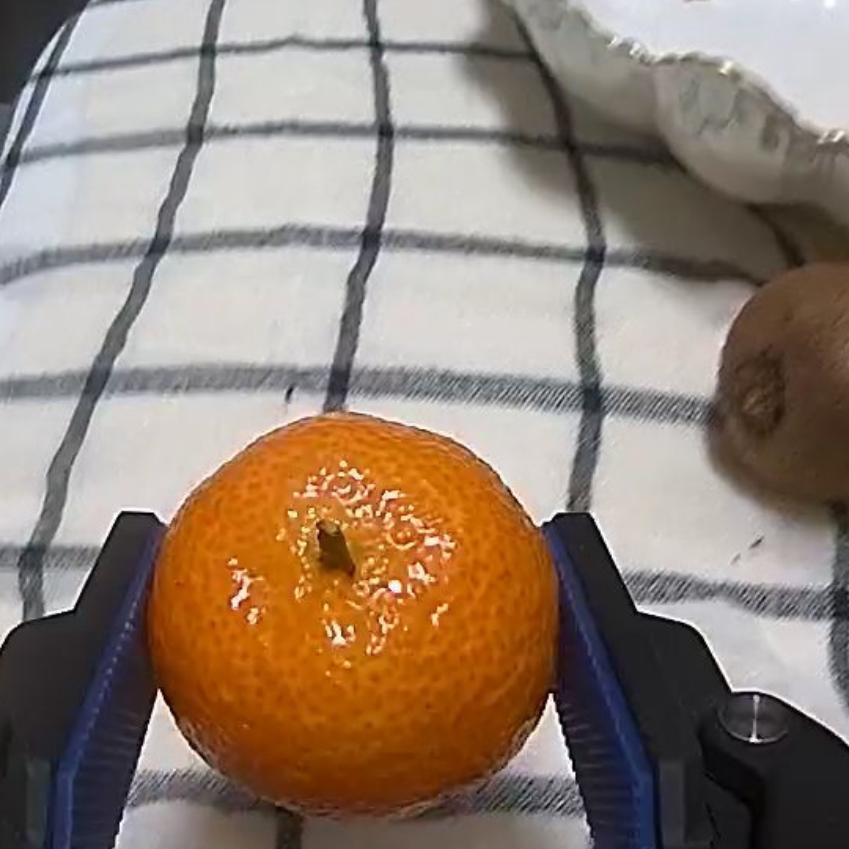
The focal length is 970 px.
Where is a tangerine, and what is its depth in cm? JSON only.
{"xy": [349, 623], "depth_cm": 9.0}
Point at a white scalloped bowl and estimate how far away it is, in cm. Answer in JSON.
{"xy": [830, 90], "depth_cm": 31.6}
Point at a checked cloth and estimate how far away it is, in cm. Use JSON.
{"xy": [288, 176], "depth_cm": 29.4}
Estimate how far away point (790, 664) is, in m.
0.176
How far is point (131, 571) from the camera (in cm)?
10.3
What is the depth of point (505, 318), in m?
0.250
